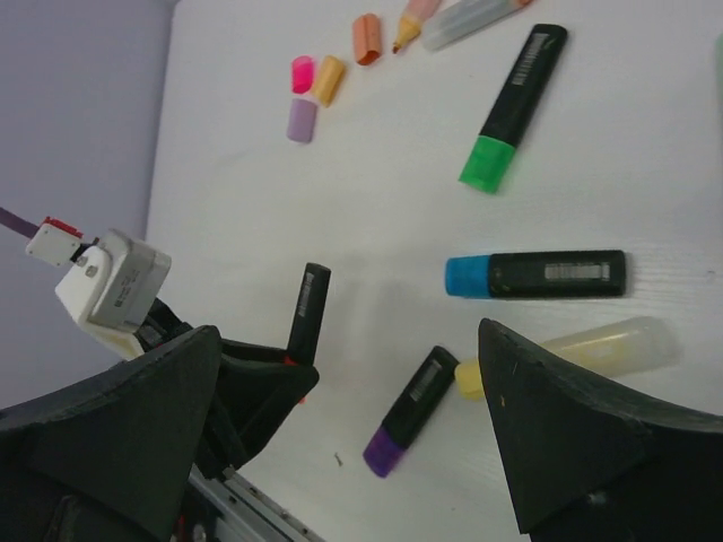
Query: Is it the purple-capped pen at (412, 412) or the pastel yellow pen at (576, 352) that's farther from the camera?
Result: The purple-capped pen
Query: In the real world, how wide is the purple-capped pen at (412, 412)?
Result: About 25 millimeters
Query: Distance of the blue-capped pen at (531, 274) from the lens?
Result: About 253 millimeters
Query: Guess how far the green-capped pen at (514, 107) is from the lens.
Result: About 272 millimeters
